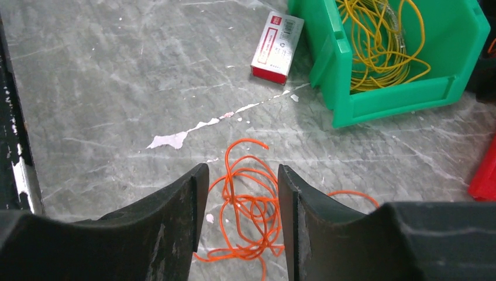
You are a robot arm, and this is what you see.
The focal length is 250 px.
To hold on to the part of the green bin seen at (455,21) with a single half-width crop, which side should I cut away, left or right?
left
Which side edge, left or right, could the green bin seen at (455,21) reach with the shorter sideways trip?
right
